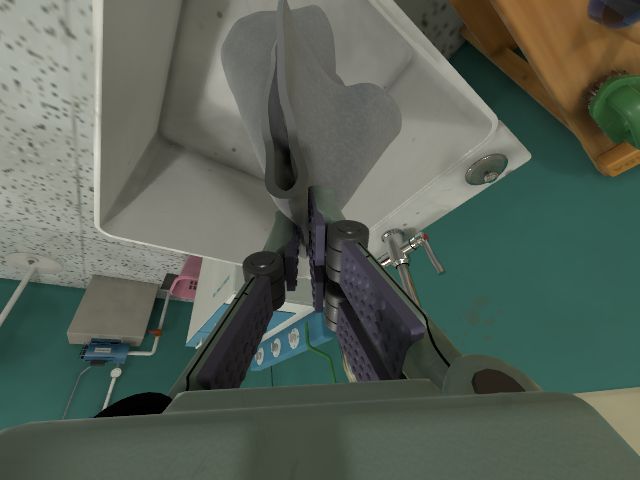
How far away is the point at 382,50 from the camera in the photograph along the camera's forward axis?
55.3 cm

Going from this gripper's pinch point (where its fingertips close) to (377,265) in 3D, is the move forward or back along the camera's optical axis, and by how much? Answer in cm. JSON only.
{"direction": "back", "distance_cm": 5.9}

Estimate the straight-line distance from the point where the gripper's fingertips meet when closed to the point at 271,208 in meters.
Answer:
0.674

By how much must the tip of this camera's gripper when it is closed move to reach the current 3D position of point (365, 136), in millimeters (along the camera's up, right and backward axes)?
(75, 41, -56)

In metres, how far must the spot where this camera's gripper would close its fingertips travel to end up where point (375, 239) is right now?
0.489

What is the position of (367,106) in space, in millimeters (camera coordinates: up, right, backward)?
(101, 36, -192)

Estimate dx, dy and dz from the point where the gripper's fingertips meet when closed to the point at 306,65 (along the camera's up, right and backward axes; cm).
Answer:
(12.0, -0.1, -4.7)

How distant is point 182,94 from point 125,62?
0.292 m

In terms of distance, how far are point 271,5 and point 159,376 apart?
2911mm

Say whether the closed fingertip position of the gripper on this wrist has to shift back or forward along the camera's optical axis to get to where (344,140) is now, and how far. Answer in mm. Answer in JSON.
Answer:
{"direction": "forward", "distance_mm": 51}

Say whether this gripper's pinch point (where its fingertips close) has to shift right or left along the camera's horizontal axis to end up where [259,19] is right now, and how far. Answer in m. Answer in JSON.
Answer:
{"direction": "left", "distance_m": 0.049}

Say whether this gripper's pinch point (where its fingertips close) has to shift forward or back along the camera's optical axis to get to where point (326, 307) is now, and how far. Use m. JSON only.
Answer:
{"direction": "back", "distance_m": 0.026}

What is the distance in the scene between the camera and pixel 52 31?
2.916 feet

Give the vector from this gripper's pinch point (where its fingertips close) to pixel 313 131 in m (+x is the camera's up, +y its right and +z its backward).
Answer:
(0.071, 0.004, -0.039)

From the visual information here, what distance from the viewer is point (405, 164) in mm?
520

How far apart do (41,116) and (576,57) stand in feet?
5.839

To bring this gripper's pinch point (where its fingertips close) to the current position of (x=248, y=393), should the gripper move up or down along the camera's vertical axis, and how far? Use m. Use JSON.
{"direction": "down", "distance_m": 0.026}

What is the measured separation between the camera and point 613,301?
0.524m

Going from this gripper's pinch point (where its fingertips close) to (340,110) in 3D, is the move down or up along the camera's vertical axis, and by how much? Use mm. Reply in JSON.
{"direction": "up", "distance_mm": 97}

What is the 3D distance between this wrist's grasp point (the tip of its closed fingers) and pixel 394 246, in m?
0.455
